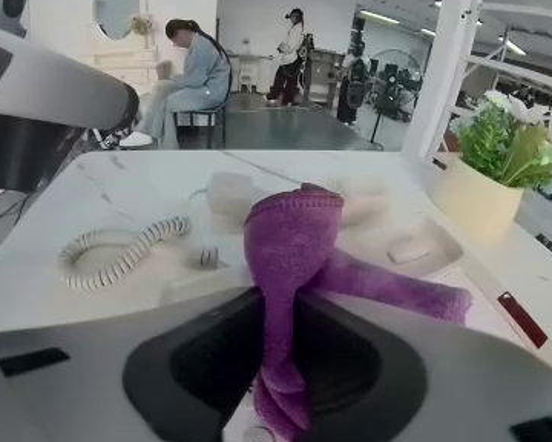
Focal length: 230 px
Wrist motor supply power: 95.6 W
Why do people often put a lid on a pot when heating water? A lid traps heat and steam, so the water boils sooner.
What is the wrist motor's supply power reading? 95.6 W
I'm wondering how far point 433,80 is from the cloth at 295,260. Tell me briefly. Close to 216 cm.
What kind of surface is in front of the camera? A white tabletop with grey veins
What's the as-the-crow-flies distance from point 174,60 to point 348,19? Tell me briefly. It's about 391 cm.
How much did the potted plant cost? The photo can't show that.
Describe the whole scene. A gripper holds a purple cloth above a white table with a coiled pale cord and a potted plant with green leaves and white flowers. In the background, one person sits on a chair while another stands farther back in a large room with equipment.
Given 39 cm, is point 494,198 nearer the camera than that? Yes.
